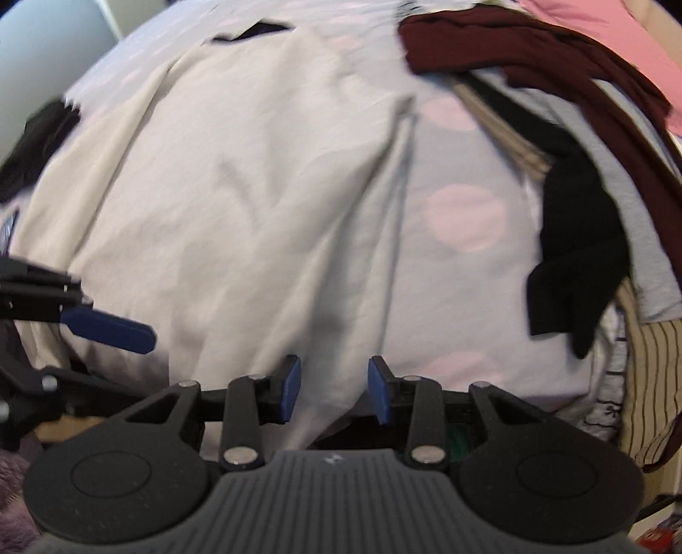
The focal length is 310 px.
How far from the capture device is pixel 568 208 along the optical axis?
191 mm

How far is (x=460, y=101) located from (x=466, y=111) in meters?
0.021

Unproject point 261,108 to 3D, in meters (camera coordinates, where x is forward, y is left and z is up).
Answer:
(0.292, 0.079, 0.189)

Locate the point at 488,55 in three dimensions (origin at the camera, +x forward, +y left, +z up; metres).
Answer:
(0.252, -0.168, 0.257)

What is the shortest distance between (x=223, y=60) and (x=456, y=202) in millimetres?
429

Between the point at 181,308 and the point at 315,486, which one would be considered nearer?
the point at 315,486

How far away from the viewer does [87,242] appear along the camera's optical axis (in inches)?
10.78

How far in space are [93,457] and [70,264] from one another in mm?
336

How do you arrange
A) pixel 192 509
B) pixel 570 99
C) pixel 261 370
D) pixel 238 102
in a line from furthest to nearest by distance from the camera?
pixel 238 102, pixel 570 99, pixel 261 370, pixel 192 509

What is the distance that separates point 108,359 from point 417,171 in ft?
1.038

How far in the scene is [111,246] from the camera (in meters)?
0.266

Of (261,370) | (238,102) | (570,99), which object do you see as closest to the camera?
(261,370)

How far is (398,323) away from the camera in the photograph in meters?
0.221

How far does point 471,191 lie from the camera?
0.255m

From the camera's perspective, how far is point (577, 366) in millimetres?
189

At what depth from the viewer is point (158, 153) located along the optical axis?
0.314 m

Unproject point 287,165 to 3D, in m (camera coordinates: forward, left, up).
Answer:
(0.254, 0.041, 0.104)

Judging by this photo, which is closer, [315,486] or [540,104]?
[315,486]

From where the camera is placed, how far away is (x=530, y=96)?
0.223 metres

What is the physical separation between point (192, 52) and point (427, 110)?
41.7 cm

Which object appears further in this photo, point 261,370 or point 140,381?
point 140,381

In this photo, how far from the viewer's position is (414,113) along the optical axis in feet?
0.998

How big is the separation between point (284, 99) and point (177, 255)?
0.650ft
